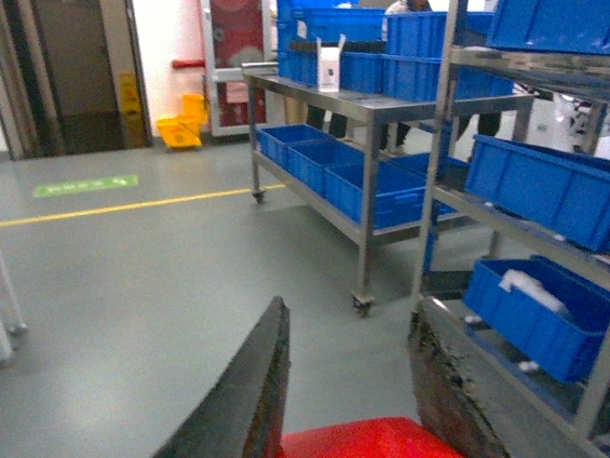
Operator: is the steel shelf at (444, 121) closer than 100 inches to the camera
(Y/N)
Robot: Y.
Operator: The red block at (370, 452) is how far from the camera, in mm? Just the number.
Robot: 72
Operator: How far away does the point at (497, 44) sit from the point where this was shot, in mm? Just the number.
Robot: 1145
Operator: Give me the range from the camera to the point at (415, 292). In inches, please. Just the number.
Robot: 62.7
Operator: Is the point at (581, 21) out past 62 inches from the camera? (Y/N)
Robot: N.
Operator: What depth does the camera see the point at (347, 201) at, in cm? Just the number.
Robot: 190.5
